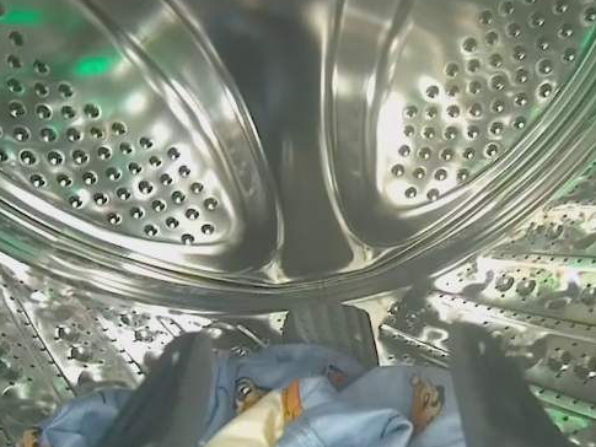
Where along the depth axis is the surface at (203, 174), counting from the camera? Answer in a sentence.
The surface at (203, 174) sits 0.422 m from the camera.
Where along the depth axis is the steel drum at (52, 113), counting from the camera? Answer in a sentence.
The steel drum at (52, 113) sits 0.397 m from the camera.
Where along the depth axis is the surface at (70, 182), counting from the camera? Answer in a sentence.
The surface at (70, 182) sits 0.425 m from the camera.
Where along the depth axis is the surface at (563, 240), counting from the camera? Answer in a sentence.
The surface at (563, 240) sits 0.384 m from the camera.
